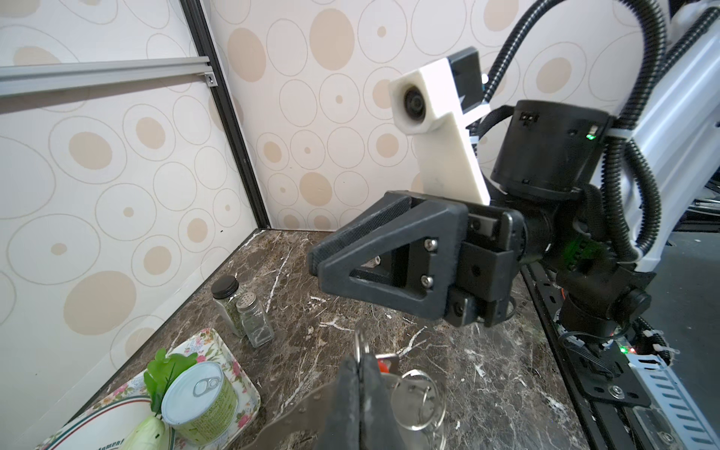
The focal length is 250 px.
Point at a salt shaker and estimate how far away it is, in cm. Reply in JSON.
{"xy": [253, 317], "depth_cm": 42.4}
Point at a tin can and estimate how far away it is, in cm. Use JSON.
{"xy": [198, 407], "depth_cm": 31.4}
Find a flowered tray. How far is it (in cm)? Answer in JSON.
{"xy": [206, 342], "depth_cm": 46.7}
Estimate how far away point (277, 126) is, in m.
0.689
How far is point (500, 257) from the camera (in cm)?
13.4
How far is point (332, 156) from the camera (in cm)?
69.2
